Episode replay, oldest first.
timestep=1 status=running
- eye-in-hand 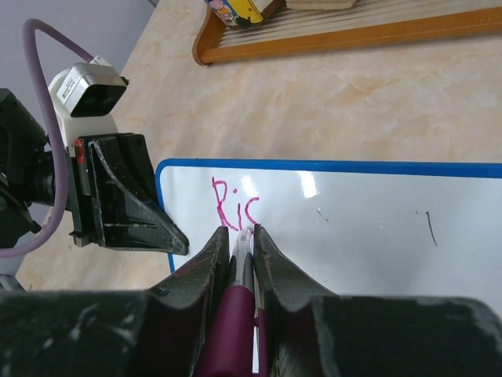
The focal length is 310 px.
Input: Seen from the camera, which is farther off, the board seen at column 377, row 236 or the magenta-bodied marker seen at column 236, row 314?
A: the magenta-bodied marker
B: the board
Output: B
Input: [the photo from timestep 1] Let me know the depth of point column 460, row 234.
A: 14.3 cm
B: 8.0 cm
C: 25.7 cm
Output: A
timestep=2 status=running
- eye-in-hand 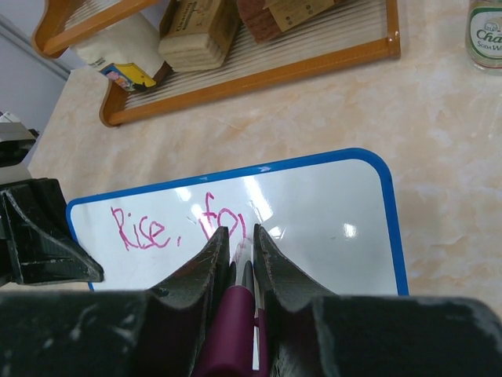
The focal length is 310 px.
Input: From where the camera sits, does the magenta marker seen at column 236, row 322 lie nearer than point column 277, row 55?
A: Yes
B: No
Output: A
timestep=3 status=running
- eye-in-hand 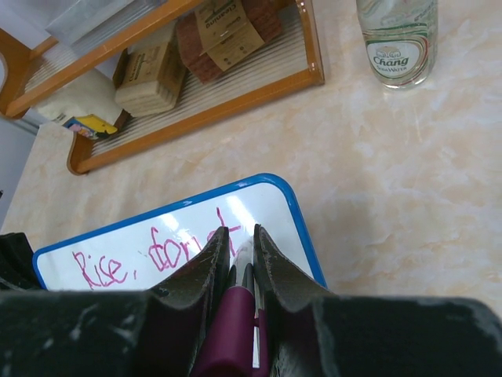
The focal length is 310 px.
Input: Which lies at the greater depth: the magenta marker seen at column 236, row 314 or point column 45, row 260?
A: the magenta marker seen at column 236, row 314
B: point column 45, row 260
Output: B
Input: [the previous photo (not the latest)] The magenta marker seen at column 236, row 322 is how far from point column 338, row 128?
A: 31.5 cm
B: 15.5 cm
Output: A
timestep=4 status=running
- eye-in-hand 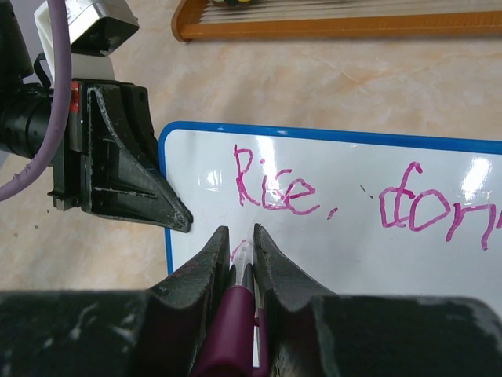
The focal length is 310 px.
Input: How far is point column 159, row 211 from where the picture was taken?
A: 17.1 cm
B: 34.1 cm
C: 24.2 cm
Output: C
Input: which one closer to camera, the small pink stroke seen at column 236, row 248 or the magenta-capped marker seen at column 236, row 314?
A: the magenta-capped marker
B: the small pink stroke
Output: A
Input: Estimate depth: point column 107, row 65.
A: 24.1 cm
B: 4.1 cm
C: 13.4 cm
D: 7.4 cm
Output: A
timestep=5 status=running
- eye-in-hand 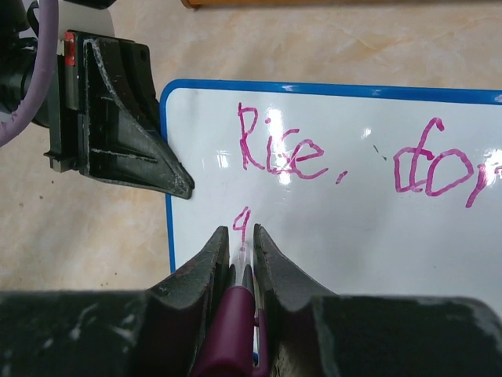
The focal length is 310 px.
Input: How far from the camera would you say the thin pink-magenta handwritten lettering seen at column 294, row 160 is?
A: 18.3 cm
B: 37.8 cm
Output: A
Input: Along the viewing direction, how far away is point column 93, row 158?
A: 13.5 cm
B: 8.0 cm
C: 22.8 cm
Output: C
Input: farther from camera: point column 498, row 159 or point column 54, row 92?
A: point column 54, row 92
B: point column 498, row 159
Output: A
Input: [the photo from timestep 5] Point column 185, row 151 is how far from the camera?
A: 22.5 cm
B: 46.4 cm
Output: A
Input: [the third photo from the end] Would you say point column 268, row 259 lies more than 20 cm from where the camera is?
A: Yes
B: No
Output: B
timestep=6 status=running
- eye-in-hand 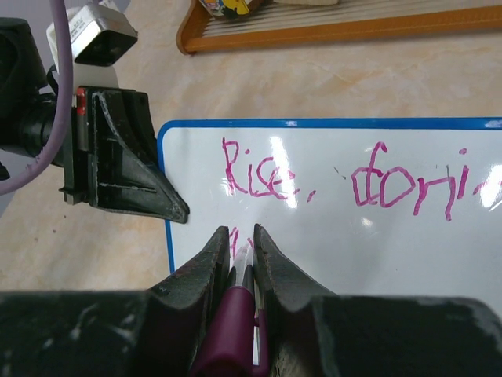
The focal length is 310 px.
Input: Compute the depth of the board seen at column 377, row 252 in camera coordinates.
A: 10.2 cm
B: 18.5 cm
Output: B
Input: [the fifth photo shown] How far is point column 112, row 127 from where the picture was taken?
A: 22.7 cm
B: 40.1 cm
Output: A
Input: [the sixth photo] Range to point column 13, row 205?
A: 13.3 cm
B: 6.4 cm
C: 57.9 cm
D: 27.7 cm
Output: C
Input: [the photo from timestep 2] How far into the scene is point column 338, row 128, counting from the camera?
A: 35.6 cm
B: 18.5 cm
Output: A
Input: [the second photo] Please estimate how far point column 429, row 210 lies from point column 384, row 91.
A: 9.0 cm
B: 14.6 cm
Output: B
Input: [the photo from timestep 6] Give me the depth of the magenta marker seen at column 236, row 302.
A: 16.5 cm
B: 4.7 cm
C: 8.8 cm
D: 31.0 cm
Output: C
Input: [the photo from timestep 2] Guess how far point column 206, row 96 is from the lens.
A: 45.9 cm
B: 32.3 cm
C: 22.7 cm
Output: A
